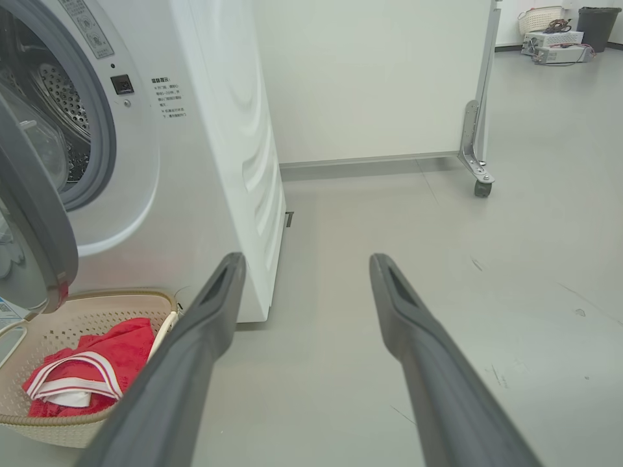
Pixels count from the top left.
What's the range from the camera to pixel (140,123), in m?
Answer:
It's roughly 0.403 m from the lens.
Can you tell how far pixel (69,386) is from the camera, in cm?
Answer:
I'd say 44.8 cm.
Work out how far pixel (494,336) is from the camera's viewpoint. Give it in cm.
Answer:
It's roughly 56.4 cm from the lens.
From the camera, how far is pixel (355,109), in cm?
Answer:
It's about 95.7 cm away.
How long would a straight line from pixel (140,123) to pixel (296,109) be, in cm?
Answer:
approx 62.3 cm
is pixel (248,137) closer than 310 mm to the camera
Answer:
Nope
